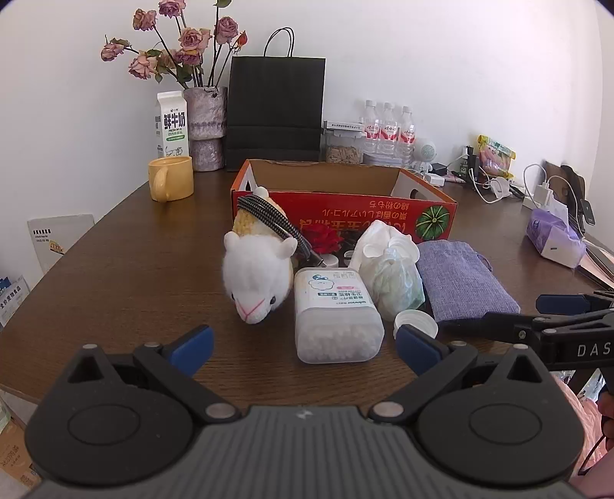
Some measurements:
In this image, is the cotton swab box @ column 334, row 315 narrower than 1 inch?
no
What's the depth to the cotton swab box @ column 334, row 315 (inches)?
About 8.1 inches.
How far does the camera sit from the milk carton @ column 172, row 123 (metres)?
Maybe 0.610 metres.
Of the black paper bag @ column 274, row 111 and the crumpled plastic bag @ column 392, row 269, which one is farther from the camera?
That would be the black paper bag.
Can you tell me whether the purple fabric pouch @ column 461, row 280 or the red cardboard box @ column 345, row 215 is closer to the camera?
Going with the purple fabric pouch.
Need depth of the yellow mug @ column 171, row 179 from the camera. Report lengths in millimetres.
I'd estimate 500 millimetres.
